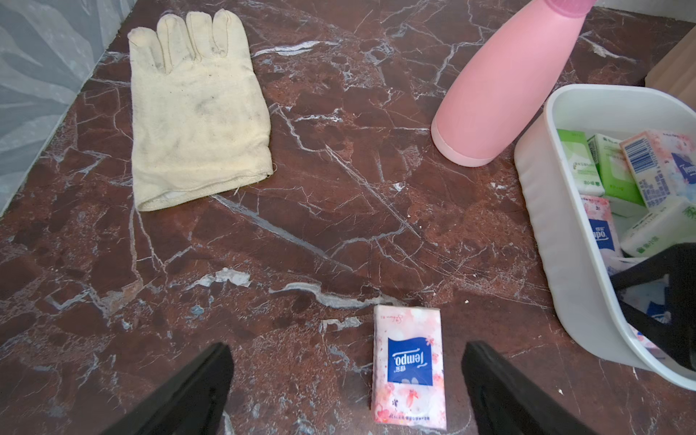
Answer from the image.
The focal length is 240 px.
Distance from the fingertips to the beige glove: 274 millimetres.
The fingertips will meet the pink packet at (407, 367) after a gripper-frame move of 44 millimetres to the right, 86 millimetres down and 50 millimetres forward.
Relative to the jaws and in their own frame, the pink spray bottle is 126 millimetres to the right, 85 millimetres up and 158 millimetres forward.
